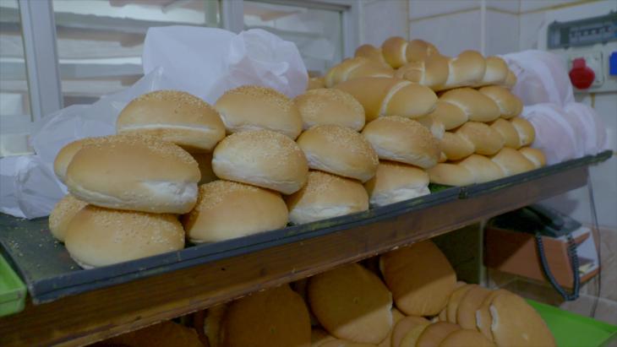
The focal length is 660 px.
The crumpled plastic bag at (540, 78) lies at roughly 46.2 inches from the camera.
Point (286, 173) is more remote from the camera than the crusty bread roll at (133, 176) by 3.5 inches.
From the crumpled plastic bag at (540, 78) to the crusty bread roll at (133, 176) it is 33.1 inches.
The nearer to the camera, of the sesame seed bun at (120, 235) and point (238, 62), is the sesame seed bun at (120, 235).
